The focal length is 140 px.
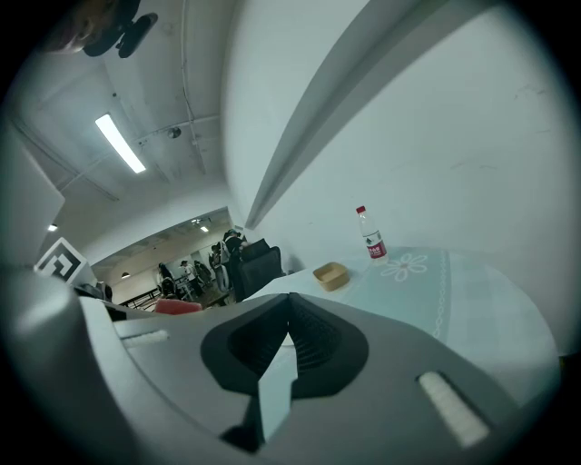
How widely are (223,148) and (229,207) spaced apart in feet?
4.303

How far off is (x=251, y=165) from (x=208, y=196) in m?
2.201

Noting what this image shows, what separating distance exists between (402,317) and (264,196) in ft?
5.169

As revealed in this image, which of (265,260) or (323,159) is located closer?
(323,159)

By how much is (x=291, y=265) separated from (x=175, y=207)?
284.8cm

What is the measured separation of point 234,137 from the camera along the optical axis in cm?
137.5

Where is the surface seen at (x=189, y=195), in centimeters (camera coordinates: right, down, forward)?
(-230.8, -76.0, 265.9)

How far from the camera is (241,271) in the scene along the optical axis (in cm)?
144.1

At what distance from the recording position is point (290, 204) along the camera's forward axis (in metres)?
1.213

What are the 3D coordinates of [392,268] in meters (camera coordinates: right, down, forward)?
(0.338, 0.131, 0.386)

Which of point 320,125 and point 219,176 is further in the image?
point 219,176

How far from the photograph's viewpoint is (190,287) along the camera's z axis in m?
4.057

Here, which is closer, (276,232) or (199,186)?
(276,232)

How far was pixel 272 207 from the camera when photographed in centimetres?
158.1

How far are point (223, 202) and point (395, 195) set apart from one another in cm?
318.8

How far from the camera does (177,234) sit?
427.0 cm

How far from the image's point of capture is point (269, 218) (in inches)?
71.86

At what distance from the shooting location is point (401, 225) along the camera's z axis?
47.5 centimetres

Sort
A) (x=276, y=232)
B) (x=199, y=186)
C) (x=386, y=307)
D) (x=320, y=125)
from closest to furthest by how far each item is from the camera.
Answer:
(x=386, y=307) → (x=320, y=125) → (x=276, y=232) → (x=199, y=186)

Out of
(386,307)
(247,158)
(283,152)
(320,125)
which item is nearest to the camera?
(386,307)

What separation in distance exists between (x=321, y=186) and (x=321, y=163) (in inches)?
5.50

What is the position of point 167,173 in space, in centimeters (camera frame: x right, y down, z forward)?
(-270.8, -121.3, 228.6)

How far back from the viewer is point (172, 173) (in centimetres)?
235.2
